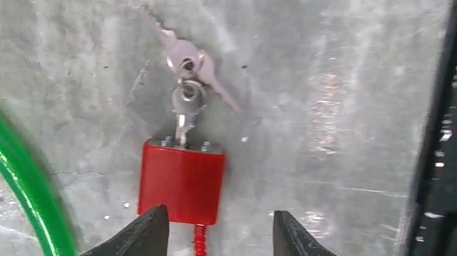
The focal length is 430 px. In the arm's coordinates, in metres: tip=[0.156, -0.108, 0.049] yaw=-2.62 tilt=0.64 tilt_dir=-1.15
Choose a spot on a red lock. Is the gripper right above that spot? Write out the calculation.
Red lock: at (179, 170)
Going straight down, the gripper lands at: (219, 194)
Gap right in the image ~ -0.015 m
Gap up in the image ~ 0.010 m
Image right, in the arm's axes = (cos(yaw), sin(yaw)) = (cos(-2.62), sin(-2.62)) = (-0.867, -0.498)
Image up, in the arm's axes = (-sin(yaw), cos(yaw)) = (0.498, -0.867)
Move = gap right * image right + gap up * image up = -0.015 * (-0.867, -0.498) + 0.010 * (0.498, -0.867) = (0.018, -0.001) m
Target = tip + move = (0.156, -0.108) + (0.018, -0.001) = (0.174, -0.109) m
Distance to move = sqrt(0.018**2 + (-0.001)**2) = 0.018 m
Lined up (within 0.02 m)? 0.018 < 0.02, so yes
